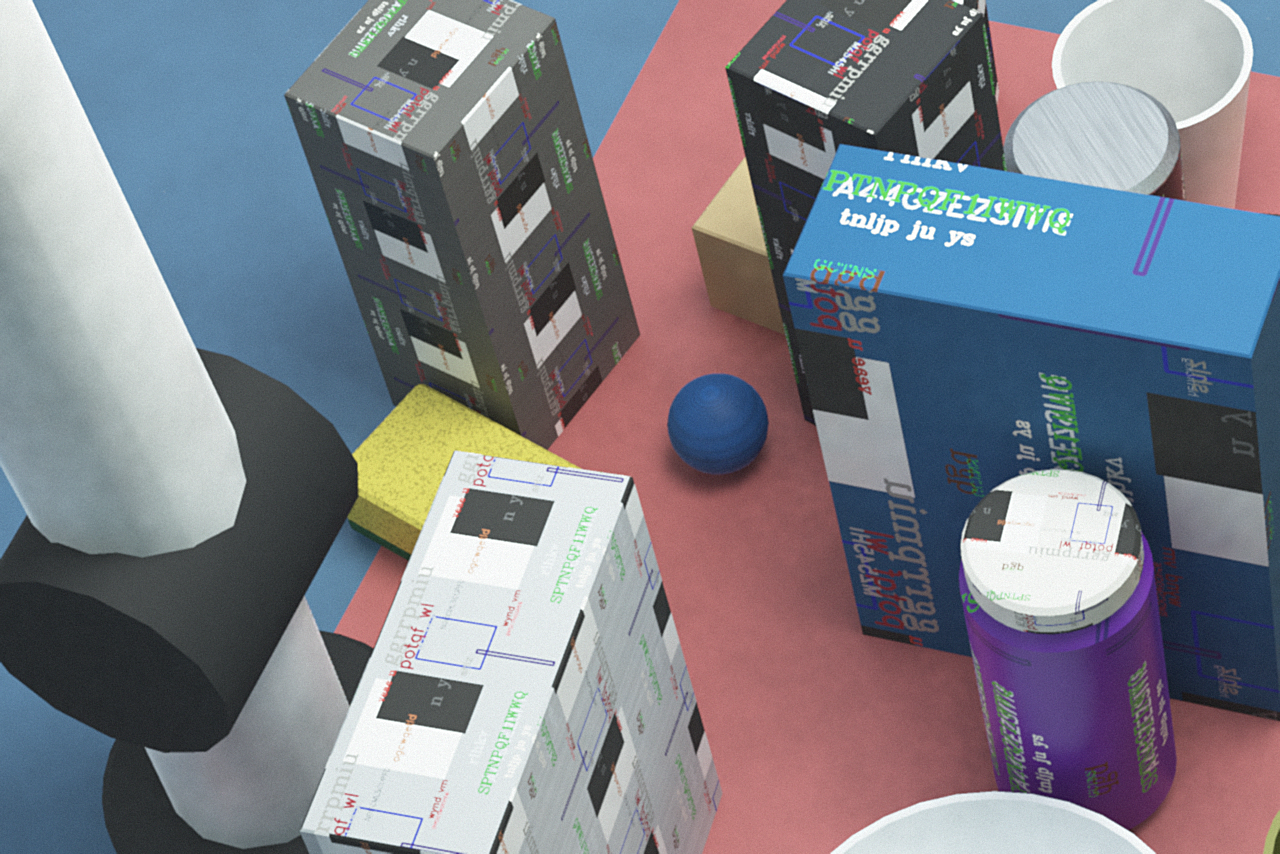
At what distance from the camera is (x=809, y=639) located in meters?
1.55

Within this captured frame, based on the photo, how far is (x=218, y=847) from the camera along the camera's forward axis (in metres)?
1.50

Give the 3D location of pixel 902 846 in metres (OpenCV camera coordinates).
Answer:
(0.093, 0.149, 1.444)

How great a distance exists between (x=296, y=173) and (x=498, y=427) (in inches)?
8.21

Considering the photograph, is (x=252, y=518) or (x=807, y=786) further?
(x=807, y=786)

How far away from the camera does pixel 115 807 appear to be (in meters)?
1.52

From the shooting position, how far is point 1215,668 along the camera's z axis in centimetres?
148.0

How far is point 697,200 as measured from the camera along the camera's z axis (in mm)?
1698

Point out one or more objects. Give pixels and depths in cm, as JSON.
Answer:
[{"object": "box", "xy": [468, 207], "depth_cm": 151.1}]

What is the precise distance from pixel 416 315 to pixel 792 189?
177 millimetres

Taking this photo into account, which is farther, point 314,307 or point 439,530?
point 314,307

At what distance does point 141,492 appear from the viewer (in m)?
1.33

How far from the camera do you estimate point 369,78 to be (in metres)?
1.51

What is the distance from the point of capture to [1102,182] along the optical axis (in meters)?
1.51

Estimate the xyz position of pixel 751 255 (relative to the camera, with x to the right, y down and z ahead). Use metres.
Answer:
(0.044, -0.068, 1.612)

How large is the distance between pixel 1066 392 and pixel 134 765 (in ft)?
1.28

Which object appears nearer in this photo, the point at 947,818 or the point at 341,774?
the point at 341,774

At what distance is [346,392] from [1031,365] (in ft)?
1.28
